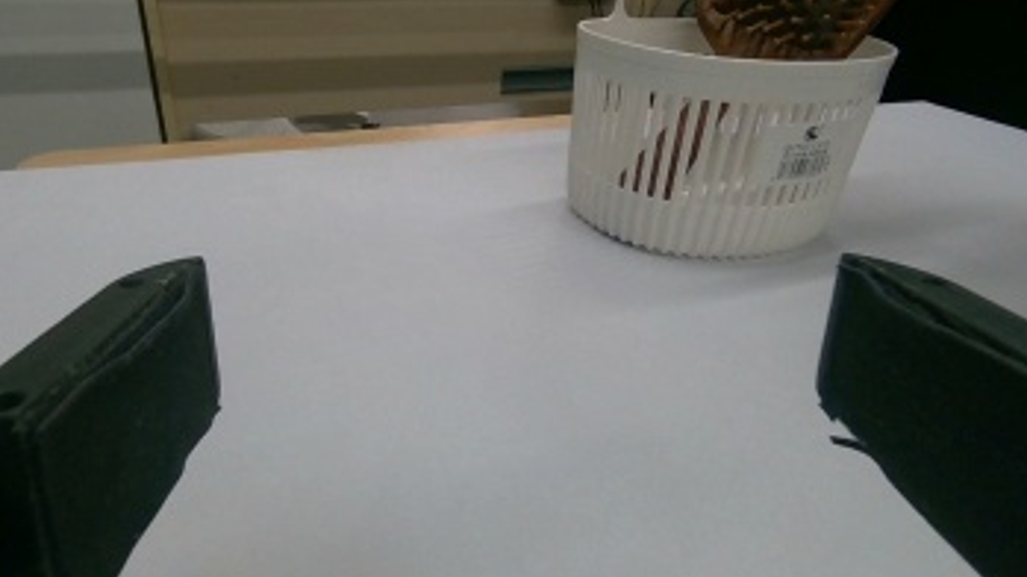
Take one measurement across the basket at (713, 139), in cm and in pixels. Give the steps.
True size ≈ 14.5 cm
Opposite edges: (578, 43), (854, 153)
Size in pixels = √((854 − 578)² + (153 − 43)²) = 297 px
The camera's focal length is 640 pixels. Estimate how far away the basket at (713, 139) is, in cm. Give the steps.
Depth = focal length × true size / size in pixels = 640 × 14.5 / 297 = 31.2 cm
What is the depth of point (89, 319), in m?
0.073
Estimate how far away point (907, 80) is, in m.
0.936
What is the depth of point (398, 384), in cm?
23.3
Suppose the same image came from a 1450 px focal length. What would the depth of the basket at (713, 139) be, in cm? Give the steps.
Depth = focal length × true size / size in pixels = 1450 × 14.5 / 297 = 70.8 cm
